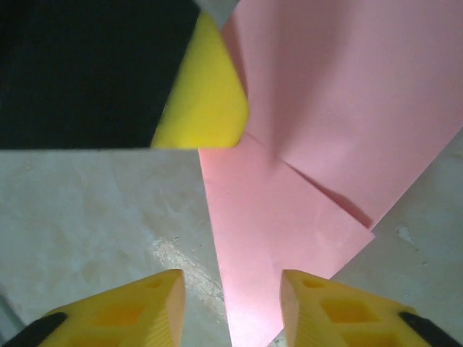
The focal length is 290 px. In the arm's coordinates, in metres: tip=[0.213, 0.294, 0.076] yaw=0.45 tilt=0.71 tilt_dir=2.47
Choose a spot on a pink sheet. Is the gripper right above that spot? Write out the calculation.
Pink sheet: pixel (352, 82)
Where the gripper would land: (275, 261)
Offset right in the image ≈ 0.047 m
Offset up in the image ≈ 0.095 m
Image right, in the arm's axes = (cos(yaw), sin(yaw)) = (cos(0.45), sin(0.45)) = (0.900, 0.435)
Image up, in the arm's axes = (-sin(yaw), cos(yaw)) = (-0.435, 0.900)
Move = offset right × image right + offset up × image up = 0.047 × (0.900, 0.435) + 0.095 × (-0.435, 0.900) = (0.001, 0.106) m
Goal = tip + move = (0.213, 0.294) + (0.001, 0.106) = (0.214, 0.400) m
Length of the move = √(0.001² + 0.106²) = 0.106 m
Lined up (within 0.02 m)? 0.106 ≥ 0.02, so no
